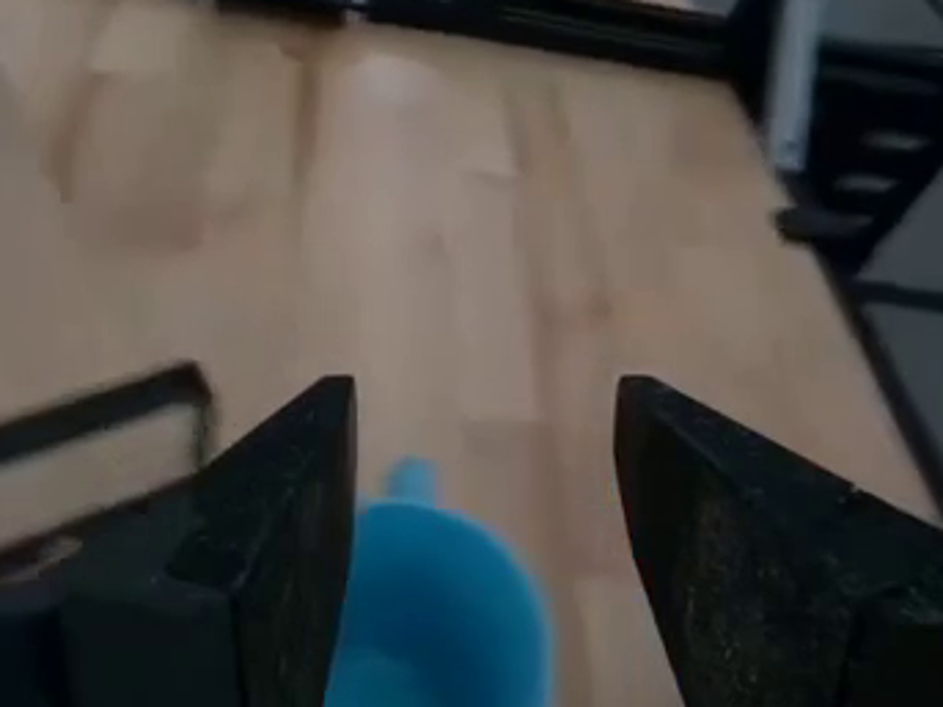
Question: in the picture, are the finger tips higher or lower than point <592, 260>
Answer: lower

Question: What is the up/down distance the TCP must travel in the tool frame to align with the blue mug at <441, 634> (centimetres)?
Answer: down by 16.7

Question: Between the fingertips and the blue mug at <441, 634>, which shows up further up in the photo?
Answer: the fingertips

